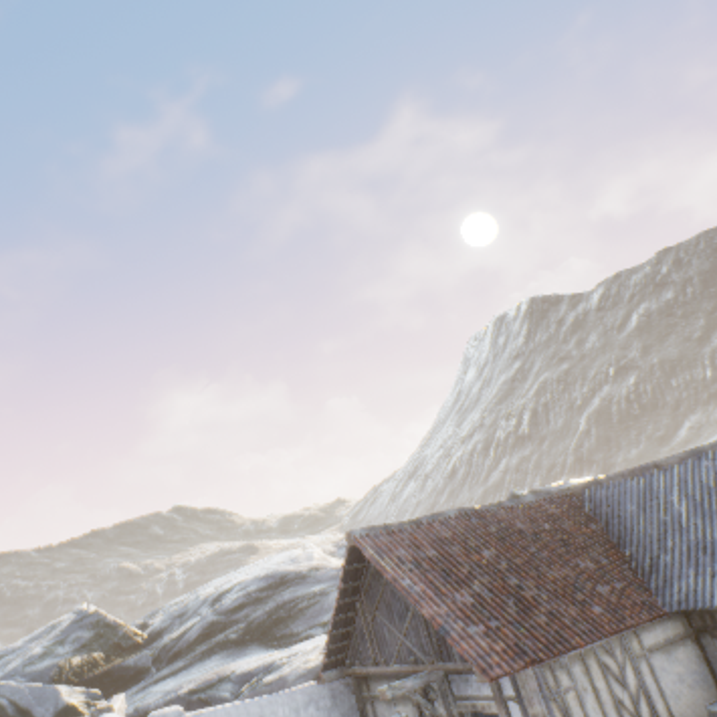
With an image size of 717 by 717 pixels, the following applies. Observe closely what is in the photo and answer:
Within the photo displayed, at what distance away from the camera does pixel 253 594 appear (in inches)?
1240

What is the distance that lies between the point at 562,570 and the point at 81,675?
22.1 m

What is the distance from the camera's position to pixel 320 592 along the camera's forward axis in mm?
31304

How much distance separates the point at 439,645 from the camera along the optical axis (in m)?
14.5

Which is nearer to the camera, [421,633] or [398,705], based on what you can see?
[421,633]

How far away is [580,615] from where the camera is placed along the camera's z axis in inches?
586

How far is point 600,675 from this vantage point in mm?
14223

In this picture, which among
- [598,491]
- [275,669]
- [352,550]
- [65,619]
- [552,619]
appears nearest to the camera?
[552,619]

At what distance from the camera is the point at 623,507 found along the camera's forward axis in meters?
18.5

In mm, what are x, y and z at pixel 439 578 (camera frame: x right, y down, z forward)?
(1518, 4656, 14829)

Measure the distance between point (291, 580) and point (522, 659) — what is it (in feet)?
68.6

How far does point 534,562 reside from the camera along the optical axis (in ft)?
53.8

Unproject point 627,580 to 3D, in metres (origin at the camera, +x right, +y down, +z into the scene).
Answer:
(5.84, 4.98, 16.59)

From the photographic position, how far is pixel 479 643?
1326cm

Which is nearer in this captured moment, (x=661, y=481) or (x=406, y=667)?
(x=406, y=667)

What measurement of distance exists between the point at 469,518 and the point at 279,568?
18.7 meters

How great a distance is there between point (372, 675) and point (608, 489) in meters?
8.03

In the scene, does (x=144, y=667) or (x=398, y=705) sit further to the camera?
(x=144, y=667)

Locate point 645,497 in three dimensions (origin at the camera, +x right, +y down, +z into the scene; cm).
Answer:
(689, 340, 1816)

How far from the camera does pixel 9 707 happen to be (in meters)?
21.8

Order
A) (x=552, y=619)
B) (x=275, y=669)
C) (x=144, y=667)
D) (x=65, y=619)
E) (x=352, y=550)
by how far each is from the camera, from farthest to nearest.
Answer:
(x=65, y=619) > (x=144, y=667) > (x=275, y=669) > (x=352, y=550) > (x=552, y=619)

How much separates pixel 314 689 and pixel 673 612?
8456 mm

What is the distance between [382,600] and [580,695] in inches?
167
